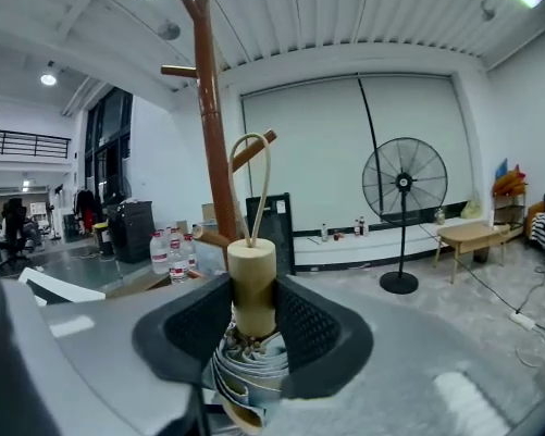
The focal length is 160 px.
Question: Estimate depth: the point at (299,232). In m, please. Use a full sentence.
Answer: The point at (299,232) appears at a camera distance of 2.15 m.

Question: What's the as-the-crow-flies distance from the point at (306,60) to the point at (284,159), in m? Use a full sentence.
Answer: The point at (306,60) and the point at (284,159) are 1.28 m apart.

Question: Seen from the camera, which is farther off, the point at (186,147) or the point at (128,160)? Use a full sentence.
Answer: Between the point at (186,147) and the point at (128,160), the more distant from the lens is the point at (128,160).

Question: is the camera less than 0.7 m away from the point at (306,60)
Answer yes or no.
Answer: No

Question: Compared with the point at (393,179), is the point at (284,159) farther from the camera? Answer yes or no.
Answer: Yes

